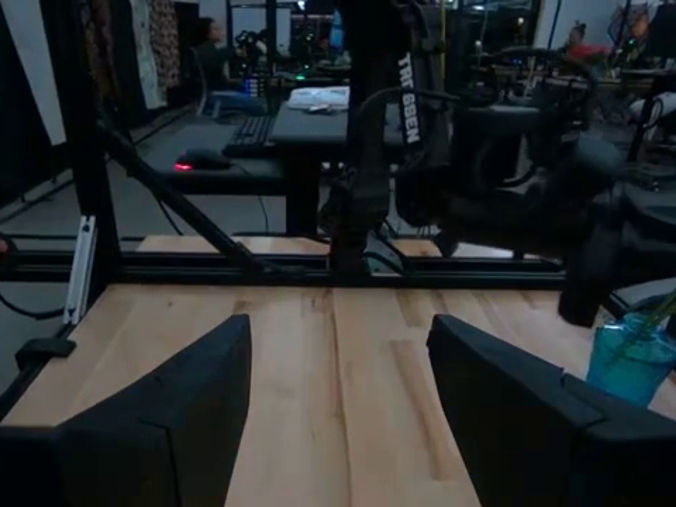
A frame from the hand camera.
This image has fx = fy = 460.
Lateral shift needed to align the end effector with the teal vase @ (634, 358)? Answer: 29.8 cm to the right
Tell me whether the hand should shift up or down, as the wrist camera sees it, to point at the teal vase @ (634, 358). Answer: Down
How far is the teal vase @ (634, 358) in front of your fingers, counting only the direction they point? Answer: 26.8 cm
